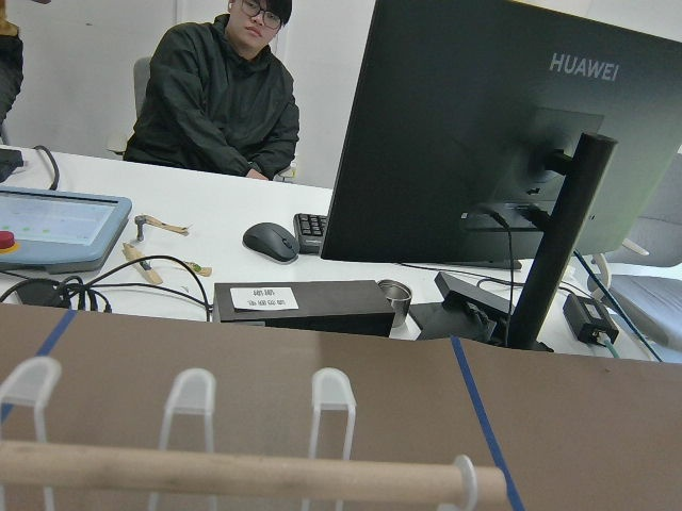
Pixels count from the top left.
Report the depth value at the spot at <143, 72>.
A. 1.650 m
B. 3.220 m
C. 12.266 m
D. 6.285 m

A

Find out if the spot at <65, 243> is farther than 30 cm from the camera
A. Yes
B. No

A

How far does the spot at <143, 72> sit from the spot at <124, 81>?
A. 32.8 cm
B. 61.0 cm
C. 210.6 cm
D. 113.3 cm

B

